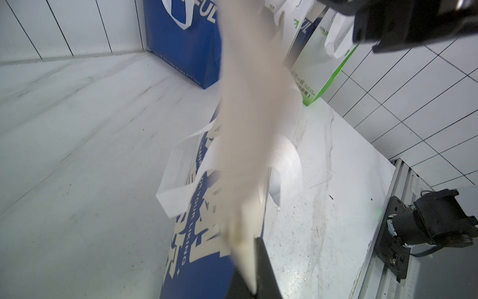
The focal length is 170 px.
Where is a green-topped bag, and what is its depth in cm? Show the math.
Pixel: (329, 48)
Edges: (305, 45), (341, 68)
Size in pixels = √((341 − 305)² + (68 − 45)²) = 43 px
Physical size ≈ 12.4 cm
Depth = focal length × physical size / size in pixels = 170 × 12.4 / 43 = 49.0 cm
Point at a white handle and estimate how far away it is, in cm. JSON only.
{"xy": [180, 24], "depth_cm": 36.1}
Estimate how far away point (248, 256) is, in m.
0.077
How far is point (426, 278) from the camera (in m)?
0.375
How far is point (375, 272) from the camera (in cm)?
34.0
